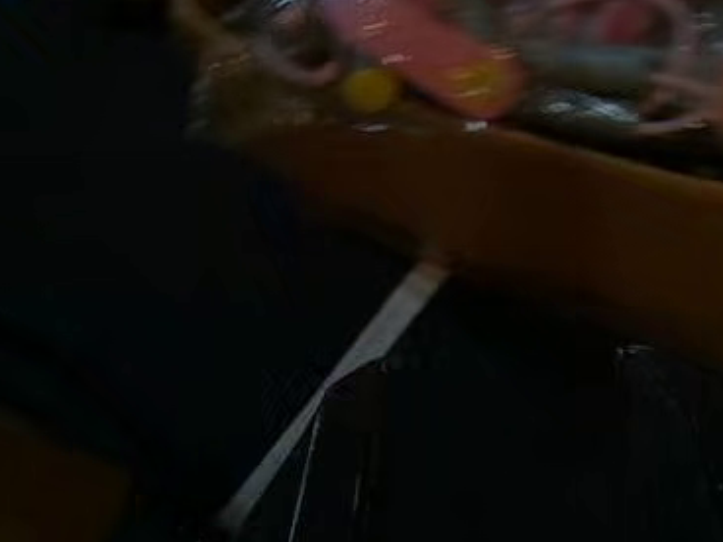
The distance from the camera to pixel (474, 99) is 46.8 cm.
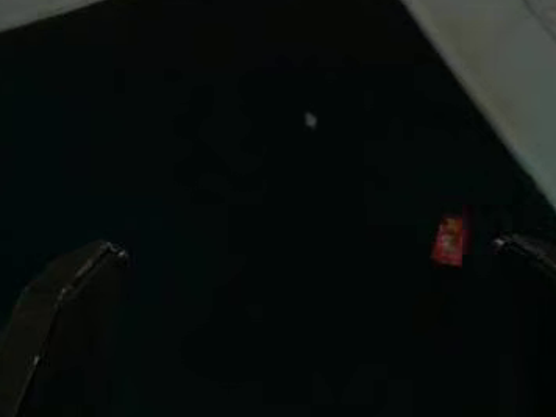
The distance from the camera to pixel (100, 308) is 9.6 cm.
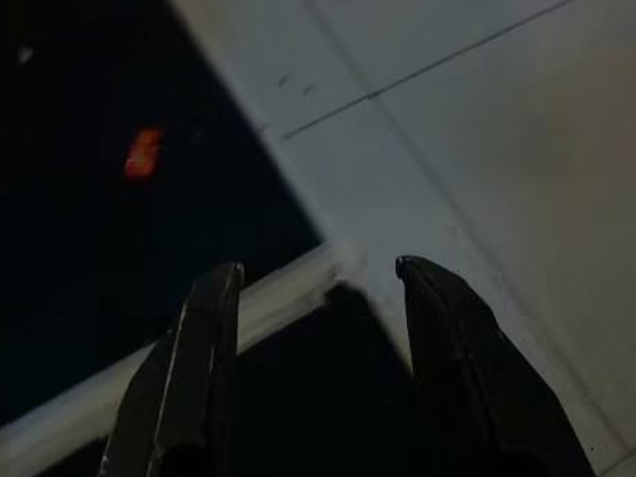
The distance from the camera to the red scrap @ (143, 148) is 83.7 cm.
